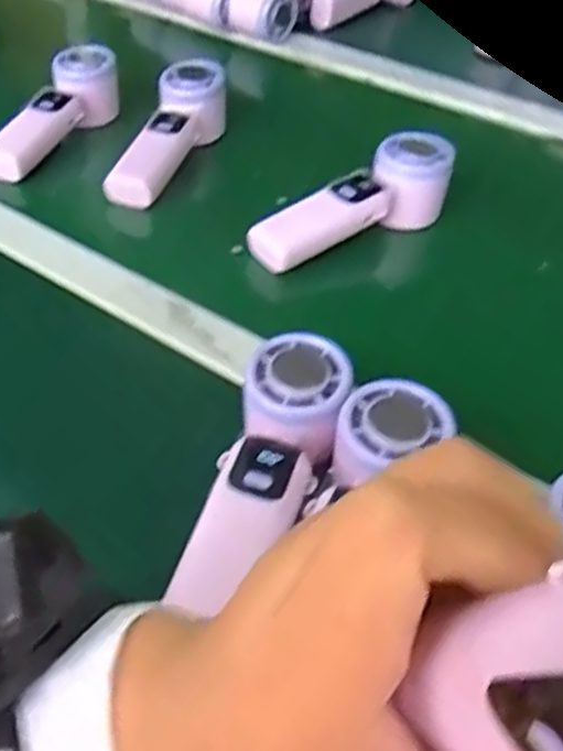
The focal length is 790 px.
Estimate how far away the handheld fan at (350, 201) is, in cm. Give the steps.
Edges: (266, 270), (455, 146)
True span ~ 17.0 cm
Span in the image = sqrt((455 - 266)**2 + (270 - 146)**2) = 226 px
Depth = focal length * true span / span in the image = 790 * 17.0 / 226 = 59.4 cm
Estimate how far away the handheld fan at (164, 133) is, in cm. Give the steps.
Edges: (215, 60), (135, 208)
True span ~ 14.4 cm
Span in the image = sqrt((215 - 135)**2 + (208 - 60)**2) = 168 px
Depth = focal length * true span / span in the image = 790 * 14.4 / 168 = 67.7 cm
